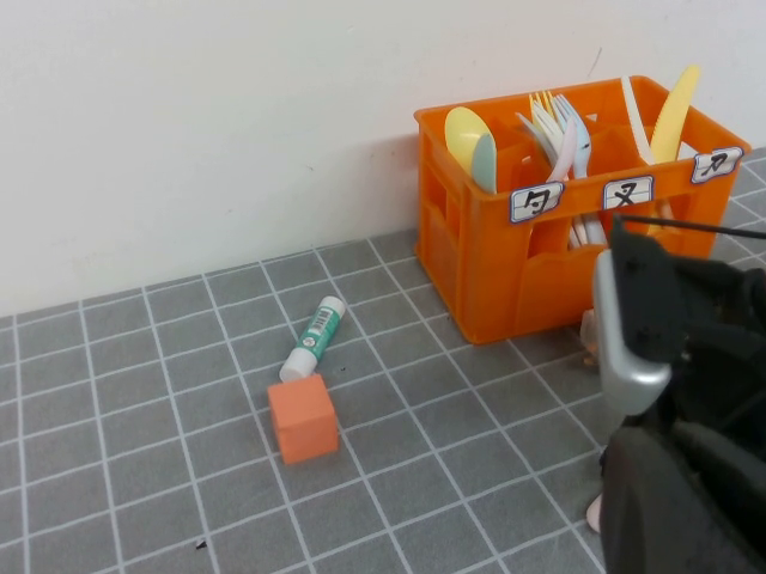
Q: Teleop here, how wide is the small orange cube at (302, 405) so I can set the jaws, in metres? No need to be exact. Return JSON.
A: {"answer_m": 0.04}
